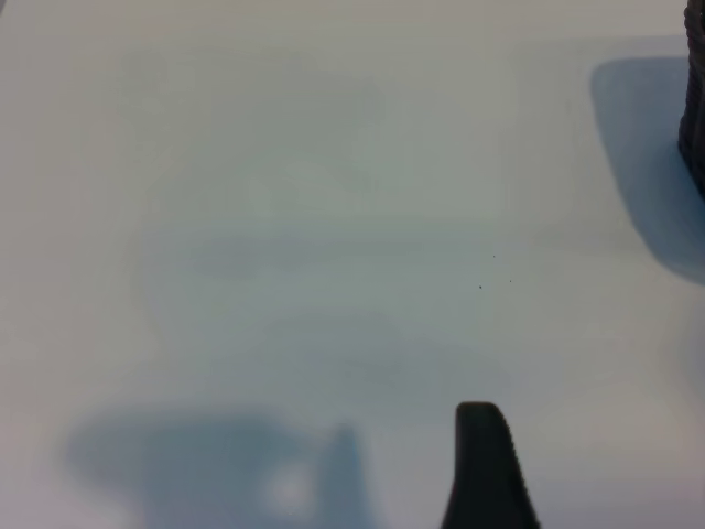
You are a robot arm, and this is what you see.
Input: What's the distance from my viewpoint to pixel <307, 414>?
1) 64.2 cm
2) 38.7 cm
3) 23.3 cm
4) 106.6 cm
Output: 3)
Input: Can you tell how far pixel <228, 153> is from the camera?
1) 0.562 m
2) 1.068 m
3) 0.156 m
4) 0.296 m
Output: 4)
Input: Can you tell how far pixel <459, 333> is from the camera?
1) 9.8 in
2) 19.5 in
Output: 1)
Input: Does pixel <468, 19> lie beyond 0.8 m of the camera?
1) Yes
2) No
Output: 2)
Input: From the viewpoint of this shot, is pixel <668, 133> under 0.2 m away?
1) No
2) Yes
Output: 1)
